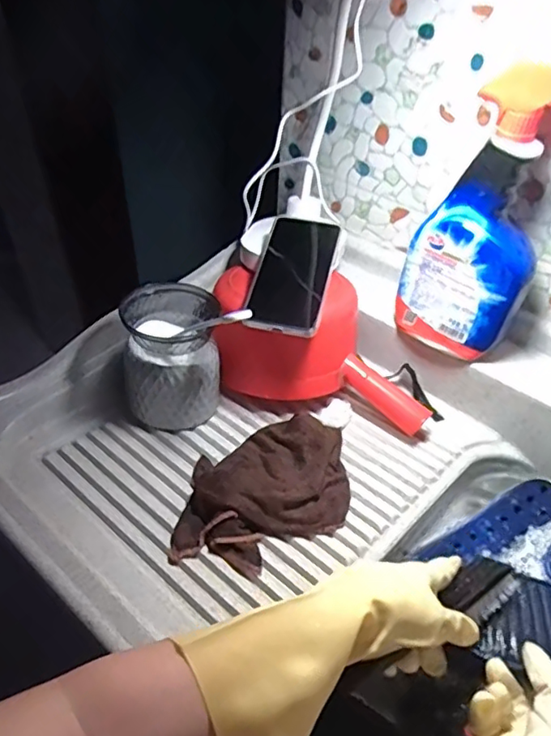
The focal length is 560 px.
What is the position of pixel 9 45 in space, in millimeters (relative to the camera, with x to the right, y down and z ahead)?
(-505, -596, 1126)

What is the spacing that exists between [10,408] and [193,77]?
1.143 meters

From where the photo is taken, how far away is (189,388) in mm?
574

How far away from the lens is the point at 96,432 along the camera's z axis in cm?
59.8

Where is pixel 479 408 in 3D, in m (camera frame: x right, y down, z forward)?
(0.228, 0.049, 0.652)

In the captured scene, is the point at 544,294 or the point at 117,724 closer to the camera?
the point at 117,724

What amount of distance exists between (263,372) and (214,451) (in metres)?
0.125

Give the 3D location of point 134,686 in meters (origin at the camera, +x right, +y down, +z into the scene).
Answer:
(-0.084, 0.190, 0.307)

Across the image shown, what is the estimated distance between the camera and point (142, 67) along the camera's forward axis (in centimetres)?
133.2

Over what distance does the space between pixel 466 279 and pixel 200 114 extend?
3.786ft

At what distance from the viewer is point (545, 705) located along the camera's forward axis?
382mm

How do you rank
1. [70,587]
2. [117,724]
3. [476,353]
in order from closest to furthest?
[117,724], [70,587], [476,353]

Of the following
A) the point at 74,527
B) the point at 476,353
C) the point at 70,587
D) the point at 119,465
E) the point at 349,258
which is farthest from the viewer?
the point at 349,258

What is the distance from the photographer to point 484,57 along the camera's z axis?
0.572 m

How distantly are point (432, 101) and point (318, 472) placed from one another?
0.388 metres

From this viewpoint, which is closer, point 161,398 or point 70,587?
point 70,587

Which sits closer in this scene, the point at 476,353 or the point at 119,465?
the point at 119,465

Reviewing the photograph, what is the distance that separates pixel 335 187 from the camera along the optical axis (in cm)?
75.0

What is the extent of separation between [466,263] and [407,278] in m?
0.074

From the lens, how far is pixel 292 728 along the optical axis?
33.0 cm

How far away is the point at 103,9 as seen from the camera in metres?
1.241

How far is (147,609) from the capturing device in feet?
1.447

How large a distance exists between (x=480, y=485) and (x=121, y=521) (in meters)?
0.403
